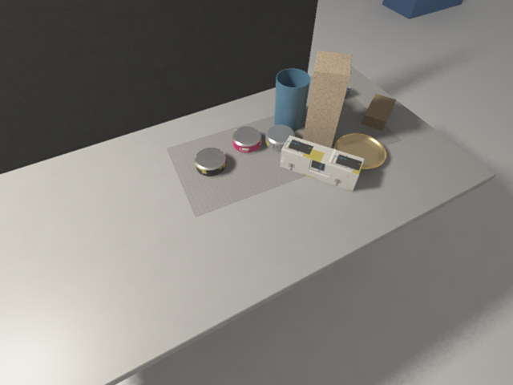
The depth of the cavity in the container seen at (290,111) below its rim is 15 centimeters.
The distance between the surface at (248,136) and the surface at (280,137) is 9 centimeters.
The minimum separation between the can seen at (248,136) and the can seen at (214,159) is 5 centimeters.
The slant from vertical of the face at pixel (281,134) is 90°.
